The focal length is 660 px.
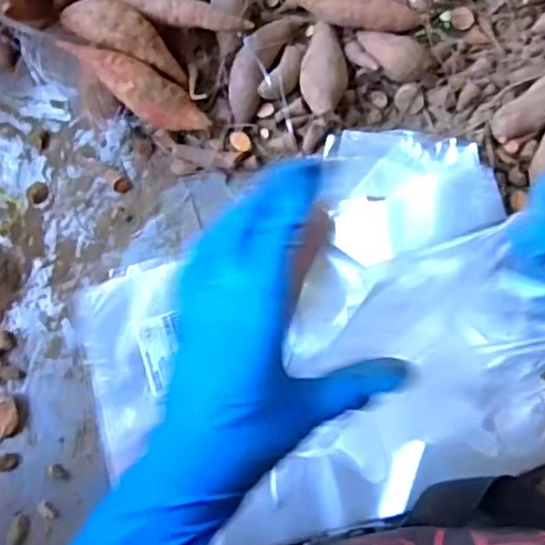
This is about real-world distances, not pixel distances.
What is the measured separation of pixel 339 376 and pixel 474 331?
0.096m

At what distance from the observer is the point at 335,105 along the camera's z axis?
544 mm

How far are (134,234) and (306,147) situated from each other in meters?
0.161

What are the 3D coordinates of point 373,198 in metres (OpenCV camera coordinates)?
(0.081, -0.061, 0.523)

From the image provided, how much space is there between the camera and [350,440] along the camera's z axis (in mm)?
416

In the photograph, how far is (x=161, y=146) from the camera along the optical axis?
554 millimetres

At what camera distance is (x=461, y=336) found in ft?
1.167

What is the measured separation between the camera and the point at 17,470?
0.521m

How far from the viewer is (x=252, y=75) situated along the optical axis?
0.543 m

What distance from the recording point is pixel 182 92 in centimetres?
52.9

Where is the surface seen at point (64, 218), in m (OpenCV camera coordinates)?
(-0.175, -0.048, 0.556)

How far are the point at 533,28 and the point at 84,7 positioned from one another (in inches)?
14.99

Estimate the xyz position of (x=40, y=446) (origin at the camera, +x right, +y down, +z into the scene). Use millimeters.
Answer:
(-178, 131, 522)

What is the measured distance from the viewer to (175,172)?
55.6cm

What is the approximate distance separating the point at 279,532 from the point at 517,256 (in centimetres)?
29.1

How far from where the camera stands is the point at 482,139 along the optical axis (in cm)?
53.6

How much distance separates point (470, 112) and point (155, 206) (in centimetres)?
28.2
